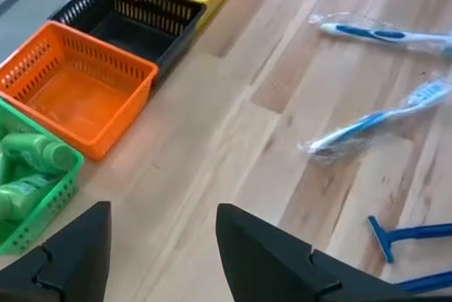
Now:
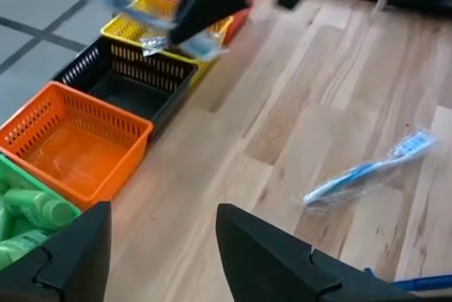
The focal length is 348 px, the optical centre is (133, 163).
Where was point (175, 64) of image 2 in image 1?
[182, 4]
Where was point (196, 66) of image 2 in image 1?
[204, 6]
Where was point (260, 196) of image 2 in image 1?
[265, 145]
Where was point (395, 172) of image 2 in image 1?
[406, 122]
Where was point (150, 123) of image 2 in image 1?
[155, 66]
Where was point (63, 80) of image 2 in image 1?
[62, 20]
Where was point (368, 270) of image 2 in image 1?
[371, 218]
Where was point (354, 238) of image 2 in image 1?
[359, 187]
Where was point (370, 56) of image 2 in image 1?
out of view
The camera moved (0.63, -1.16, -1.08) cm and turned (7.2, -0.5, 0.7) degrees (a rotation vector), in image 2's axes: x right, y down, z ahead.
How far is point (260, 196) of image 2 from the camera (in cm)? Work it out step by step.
Same point in image 1: (265, 145)
Lens distortion: small
With the camera's turn undone = (265, 145) rotated by (-7.2, 0.5, -0.7) degrees = (269, 187)
Parallax in x = 269 - 260 = 9 px, too small to triangulate
Depth by eye ~ 36.7 cm
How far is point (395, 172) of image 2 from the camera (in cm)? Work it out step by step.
Same point in image 1: (406, 122)
Lens distortion: too large to triangulate
Depth by eye ~ 36.4 cm
